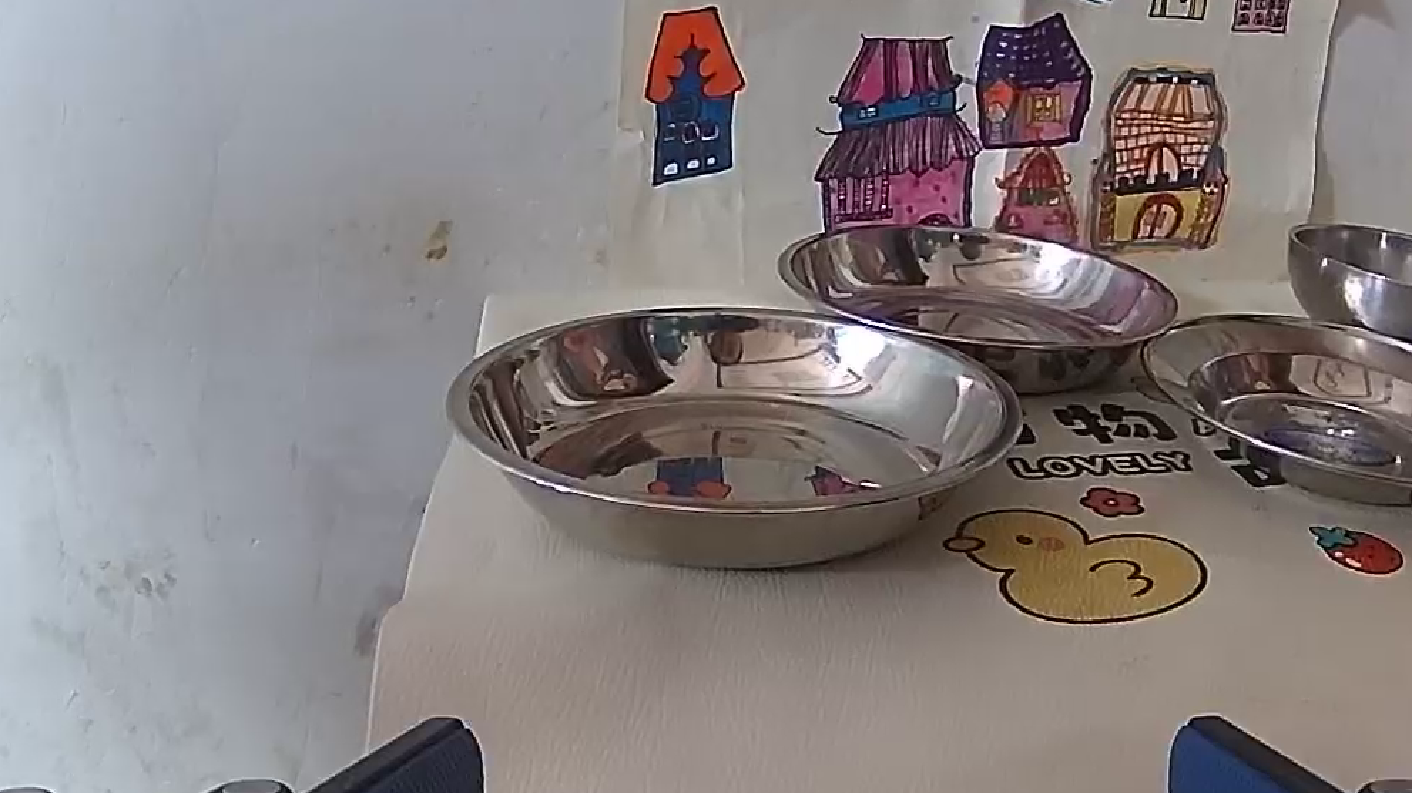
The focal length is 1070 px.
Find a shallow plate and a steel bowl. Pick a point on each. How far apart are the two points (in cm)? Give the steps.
Shallow plate: pixel (1355, 412), depth ≈ 40.2 cm
Steel bowl: pixel (723, 437), depth ≈ 33.0 cm
Gap across the image ≈ 25.1 cm
Depth gap = 40.2 - 33.0 = 7.2 cm
Total distance = √(gap across the image² + depth gap²) = √(25.1² + 7.2²) = 26.1 cm
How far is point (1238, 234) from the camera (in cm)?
54.9
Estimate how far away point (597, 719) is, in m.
0.22
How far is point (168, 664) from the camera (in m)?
0.53
